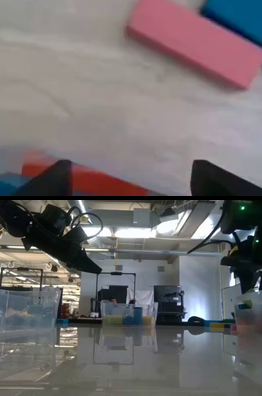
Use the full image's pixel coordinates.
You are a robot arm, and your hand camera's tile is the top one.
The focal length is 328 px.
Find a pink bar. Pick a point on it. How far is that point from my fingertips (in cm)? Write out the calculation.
Where the fingertips would meet: pixel (137, 177), depth ≈ 10.9 cm
Pink bar: pixel (195, 39), depth ≈ 17.7 cm
Ahead = object depth - fingertip depth = 17.7 - 10.9 = 6.8 cm
Right of the fingertips ≈ 3.8 cm
Down from the fingertips ≈ -6.3 cm
Total distance = √(ahead² + right² + down²) = √(6.8² + 3.8² + (-6.3)²) = 10.0 cm
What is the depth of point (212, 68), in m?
0.179
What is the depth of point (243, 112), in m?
0.189
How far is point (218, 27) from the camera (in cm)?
17.6
